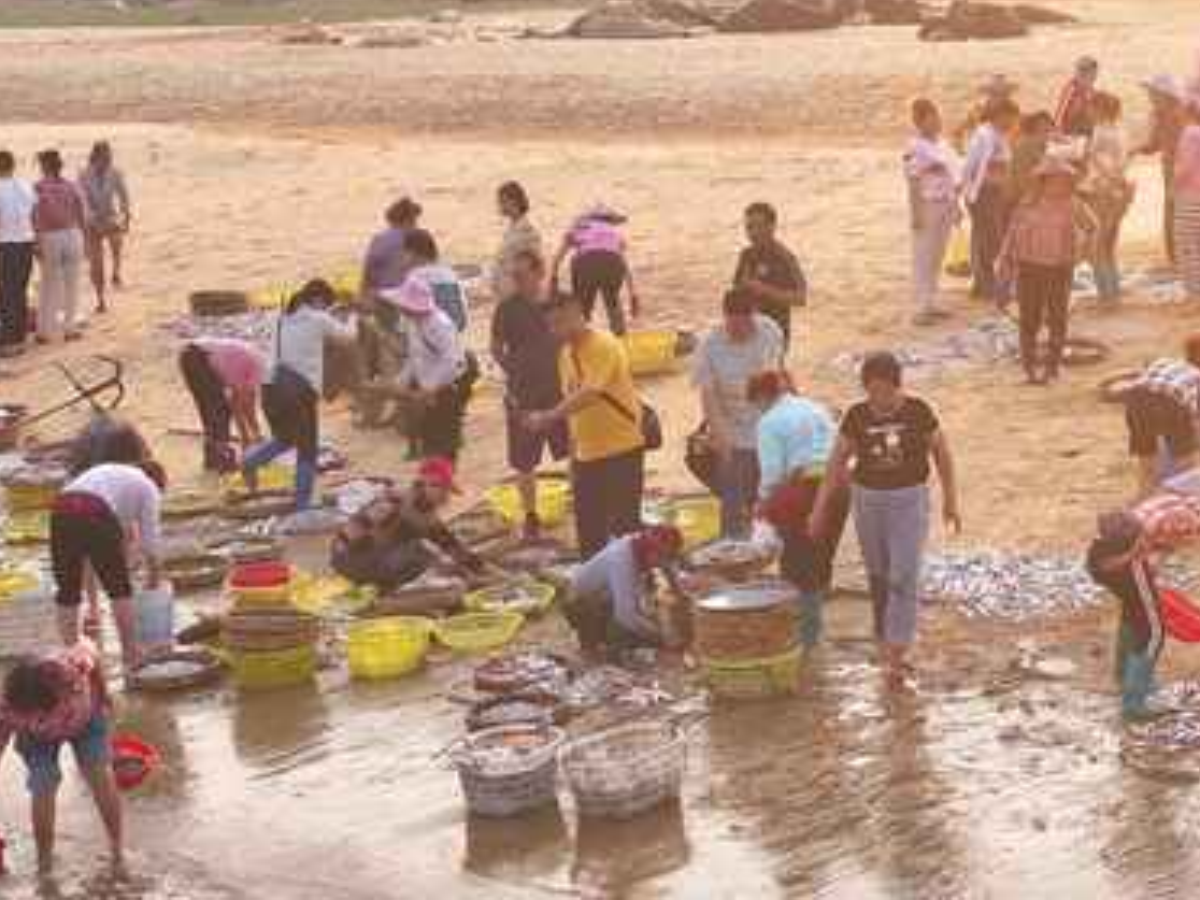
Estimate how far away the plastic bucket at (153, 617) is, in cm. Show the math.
Opposite edges: (154, 585), (159, 650)
Physical span ~ 35.1 cm
Apparent span = sqrt((159 - 154)**2 + (650 - 585)**2) = 65 px
Focal length ~ 2680 px
Distance from the camera = focal length * physical span / apparent span = 2680 * 35.1 / 65 = 1447.2 cm
